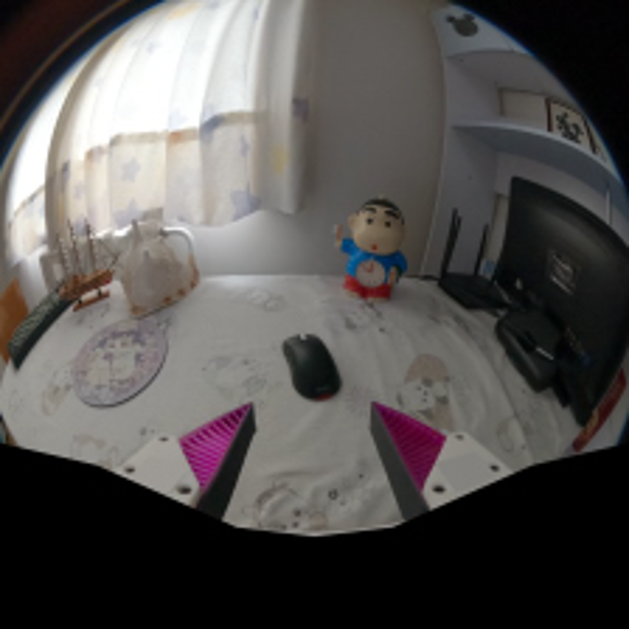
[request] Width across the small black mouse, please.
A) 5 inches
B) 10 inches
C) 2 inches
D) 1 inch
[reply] C)
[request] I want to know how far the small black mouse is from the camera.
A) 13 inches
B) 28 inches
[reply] A)
